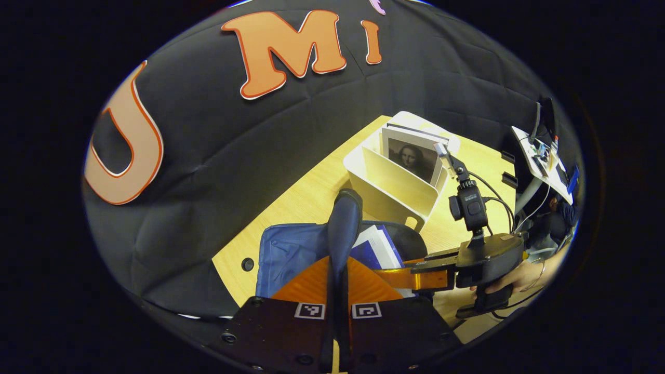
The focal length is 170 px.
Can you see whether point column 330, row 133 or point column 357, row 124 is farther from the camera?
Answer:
point column 357, row 124
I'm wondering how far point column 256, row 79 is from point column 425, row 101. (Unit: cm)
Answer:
114.0 centimetres
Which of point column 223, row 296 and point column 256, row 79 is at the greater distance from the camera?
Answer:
point column 223, row 296
